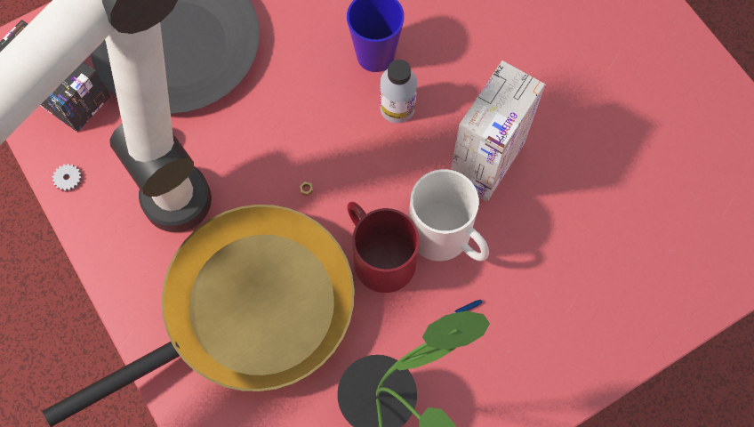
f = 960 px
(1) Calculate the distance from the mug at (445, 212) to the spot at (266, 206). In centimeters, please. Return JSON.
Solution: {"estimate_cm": 24}
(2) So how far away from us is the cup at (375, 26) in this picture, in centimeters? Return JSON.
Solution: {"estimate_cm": 133}
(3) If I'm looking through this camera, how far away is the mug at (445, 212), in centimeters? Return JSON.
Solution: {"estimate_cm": 127}
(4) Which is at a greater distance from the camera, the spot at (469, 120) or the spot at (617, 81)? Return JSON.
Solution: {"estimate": "spot at (617, 81)"}
